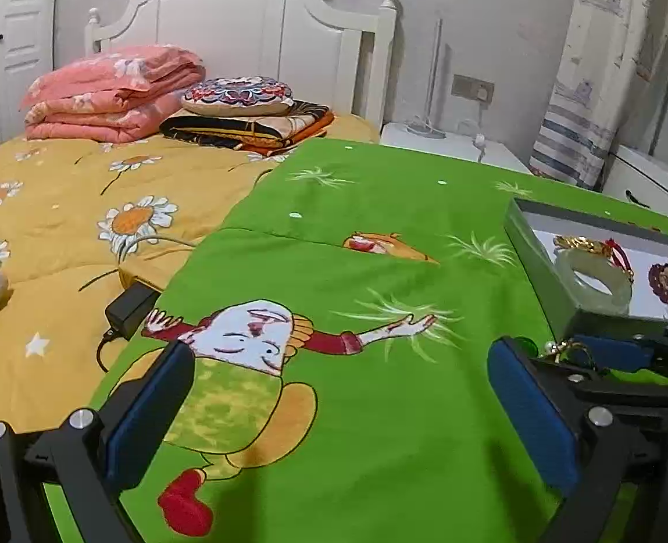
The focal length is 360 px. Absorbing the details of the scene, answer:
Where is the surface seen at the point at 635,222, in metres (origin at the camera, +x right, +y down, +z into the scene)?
(0.464, -0.063, 0.404)

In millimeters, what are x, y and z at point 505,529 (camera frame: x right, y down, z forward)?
(72, 113, 111)

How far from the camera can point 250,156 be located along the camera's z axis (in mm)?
926

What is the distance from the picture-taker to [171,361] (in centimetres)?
9.8

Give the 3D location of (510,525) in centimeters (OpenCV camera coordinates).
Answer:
(7.4, 11.2, 11.3)

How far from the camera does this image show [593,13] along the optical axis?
2.395 feet

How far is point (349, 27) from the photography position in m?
1.15

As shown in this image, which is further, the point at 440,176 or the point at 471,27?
the point at 471,27

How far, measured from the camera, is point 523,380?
87mm

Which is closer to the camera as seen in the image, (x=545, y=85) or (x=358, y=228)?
(x=358, y=228)

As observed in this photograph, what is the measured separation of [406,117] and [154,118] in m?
0.98

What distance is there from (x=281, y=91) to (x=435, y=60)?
2.064 feet

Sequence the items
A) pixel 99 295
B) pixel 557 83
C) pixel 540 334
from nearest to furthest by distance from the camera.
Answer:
pixel 540 334, pixel 99 295, pixel 557 83

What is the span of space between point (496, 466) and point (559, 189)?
473 millimetres

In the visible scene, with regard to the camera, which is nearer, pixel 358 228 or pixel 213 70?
pixel 358 228

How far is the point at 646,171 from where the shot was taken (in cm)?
64.7

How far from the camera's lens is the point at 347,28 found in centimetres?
115.7

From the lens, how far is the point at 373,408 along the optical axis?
0.544 feet

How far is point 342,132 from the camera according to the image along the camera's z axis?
1.16 m

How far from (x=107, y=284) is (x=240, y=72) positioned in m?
1.24

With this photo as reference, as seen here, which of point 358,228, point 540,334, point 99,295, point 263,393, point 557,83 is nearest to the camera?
point 263,393

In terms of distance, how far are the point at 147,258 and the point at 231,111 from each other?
65.6 cm

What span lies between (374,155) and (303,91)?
3.456 ft
